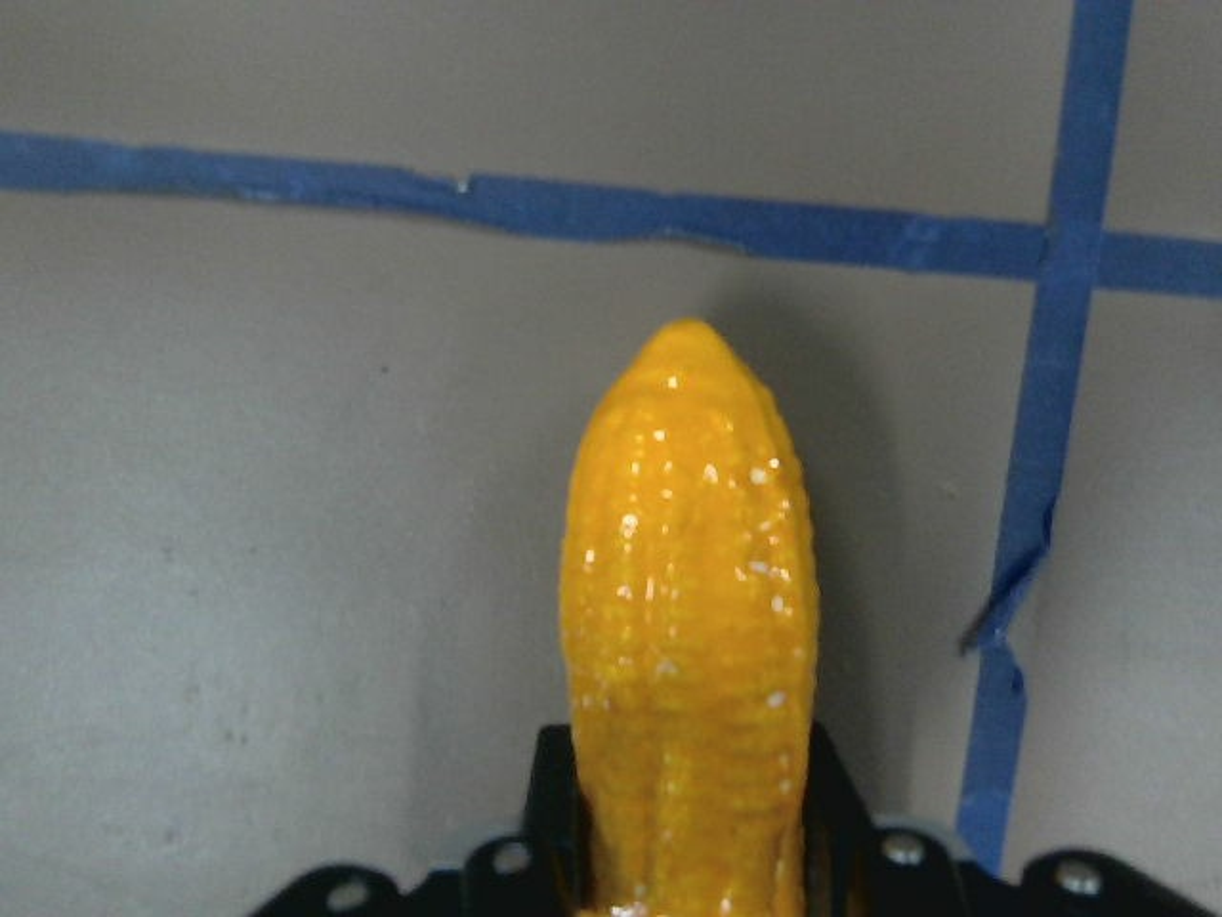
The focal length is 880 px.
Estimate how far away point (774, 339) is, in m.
0.156
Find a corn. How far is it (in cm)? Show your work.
Position in the image: (690, 597)
Opposite edges: (562, 618), (818, 618)
Apparent span = 818 − 562 = 256 px
Actual span ≈ 3.8 cm
Depth = focal length × actual span ÷ apparent span = 880 × 3.8 ÷ 256 = 13.1 cm
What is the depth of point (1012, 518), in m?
0.161
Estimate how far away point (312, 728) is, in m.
0.168
